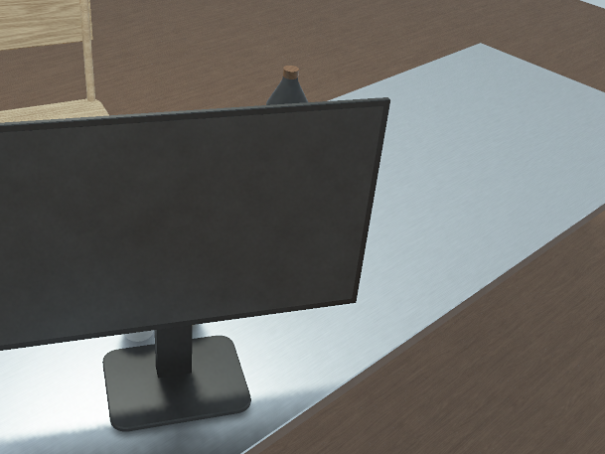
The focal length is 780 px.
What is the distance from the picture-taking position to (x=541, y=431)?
7.373ft

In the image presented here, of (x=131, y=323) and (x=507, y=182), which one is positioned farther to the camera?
(x=507, y=182)

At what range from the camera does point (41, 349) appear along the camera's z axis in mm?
1277

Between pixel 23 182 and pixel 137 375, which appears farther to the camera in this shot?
pixel 137 375

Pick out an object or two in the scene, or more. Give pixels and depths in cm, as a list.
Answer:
- monitor [156, 235]: 106.1 cm

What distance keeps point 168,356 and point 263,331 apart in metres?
0.205

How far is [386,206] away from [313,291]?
1.817ft

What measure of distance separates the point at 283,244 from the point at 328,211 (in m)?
0.082

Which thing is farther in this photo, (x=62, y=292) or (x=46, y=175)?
(x=62, y=292)

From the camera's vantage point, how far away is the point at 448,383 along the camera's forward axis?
236.4cm

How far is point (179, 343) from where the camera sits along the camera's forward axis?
3.956ft

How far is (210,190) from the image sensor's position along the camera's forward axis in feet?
3.421

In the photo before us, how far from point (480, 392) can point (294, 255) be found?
4.542 ft

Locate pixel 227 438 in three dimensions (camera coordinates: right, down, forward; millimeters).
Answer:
(-112, 318, 1166)

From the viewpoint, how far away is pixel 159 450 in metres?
1.136

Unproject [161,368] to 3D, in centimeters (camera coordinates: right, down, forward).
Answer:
(-22.4, 22.4, 122.6)

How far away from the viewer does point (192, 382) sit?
4.053ft

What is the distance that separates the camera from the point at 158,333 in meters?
1.181
